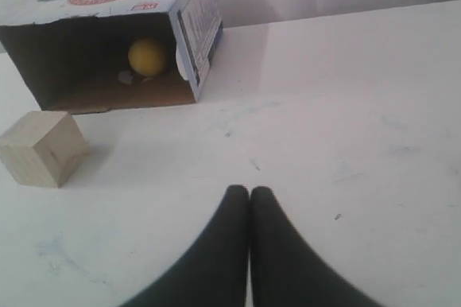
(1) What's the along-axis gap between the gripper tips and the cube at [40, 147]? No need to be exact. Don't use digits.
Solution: Twenty-eight centimetres.
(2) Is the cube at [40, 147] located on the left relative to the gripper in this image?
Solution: Yes.
